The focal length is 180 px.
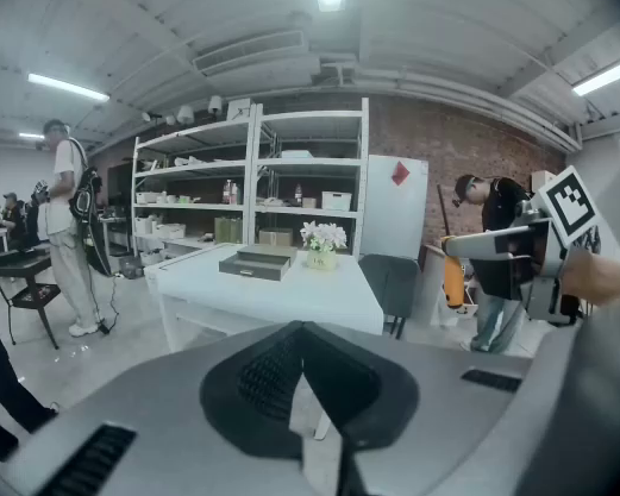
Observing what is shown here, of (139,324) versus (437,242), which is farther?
(437,242)

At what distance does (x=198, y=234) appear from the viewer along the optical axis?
2153mm

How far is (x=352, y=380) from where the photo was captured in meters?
0.066

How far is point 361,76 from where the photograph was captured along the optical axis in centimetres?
147.0

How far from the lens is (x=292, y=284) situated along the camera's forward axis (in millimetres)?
570

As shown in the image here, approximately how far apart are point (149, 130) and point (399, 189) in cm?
423.4

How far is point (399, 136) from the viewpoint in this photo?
1791mm

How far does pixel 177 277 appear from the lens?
1.655 ft

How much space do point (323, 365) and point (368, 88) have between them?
8.114ft

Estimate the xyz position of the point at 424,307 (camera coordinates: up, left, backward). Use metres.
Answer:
(-0.656, -1.247, -1.769)

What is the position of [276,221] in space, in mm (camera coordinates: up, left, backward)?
(324, 410, -2175)

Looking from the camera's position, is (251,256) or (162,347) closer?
(251,256)

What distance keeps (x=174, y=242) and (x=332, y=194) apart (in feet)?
6.001

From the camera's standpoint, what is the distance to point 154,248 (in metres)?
2.567

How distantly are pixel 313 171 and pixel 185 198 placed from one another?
1501 millimetres

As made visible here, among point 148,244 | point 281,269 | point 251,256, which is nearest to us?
point 281,269

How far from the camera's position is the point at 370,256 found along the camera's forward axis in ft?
3.322

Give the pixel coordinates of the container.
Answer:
(258, 264)
